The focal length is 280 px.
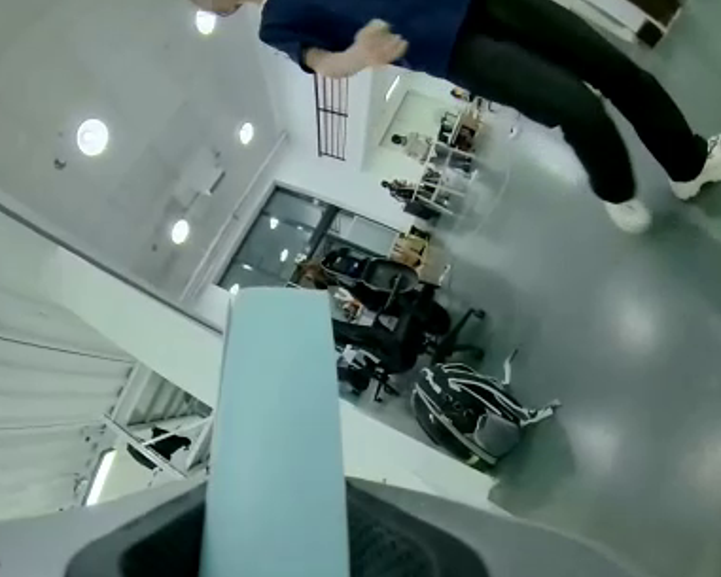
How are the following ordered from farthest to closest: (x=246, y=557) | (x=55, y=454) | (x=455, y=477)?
(x=55, y=454), (x=455, y=477), (x=246, y=557)

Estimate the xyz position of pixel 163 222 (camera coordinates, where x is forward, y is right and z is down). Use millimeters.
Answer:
(5382, -4247, -1651)

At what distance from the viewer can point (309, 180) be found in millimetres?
7511

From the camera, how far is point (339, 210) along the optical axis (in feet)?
25.231

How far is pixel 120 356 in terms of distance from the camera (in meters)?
2.074

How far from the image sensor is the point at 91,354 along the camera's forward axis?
168.9 cm

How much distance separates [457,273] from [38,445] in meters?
4.404

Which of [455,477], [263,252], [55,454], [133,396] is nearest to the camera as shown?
[455,477]

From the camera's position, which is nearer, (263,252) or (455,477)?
(455,477)

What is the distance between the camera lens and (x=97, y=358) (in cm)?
177.4

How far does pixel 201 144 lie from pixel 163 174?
4.051ft

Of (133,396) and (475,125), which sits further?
(475,125)

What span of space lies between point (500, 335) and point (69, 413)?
342.3 cm

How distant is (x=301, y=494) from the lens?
0.066 m

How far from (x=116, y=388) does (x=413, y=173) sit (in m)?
7.660

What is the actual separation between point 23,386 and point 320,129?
25.125 ft

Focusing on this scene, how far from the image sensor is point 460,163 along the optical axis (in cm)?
548.5

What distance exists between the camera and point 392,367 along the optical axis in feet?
6.048

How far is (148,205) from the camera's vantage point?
15.747ft

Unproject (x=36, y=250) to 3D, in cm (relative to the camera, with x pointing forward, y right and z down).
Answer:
(91.9, -167.0, -29.6)

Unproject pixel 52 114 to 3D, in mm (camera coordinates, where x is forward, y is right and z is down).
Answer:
(2277, -3966, -2753)

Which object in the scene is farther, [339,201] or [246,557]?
[339,201]

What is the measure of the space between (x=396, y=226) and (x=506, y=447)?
21.415 feet
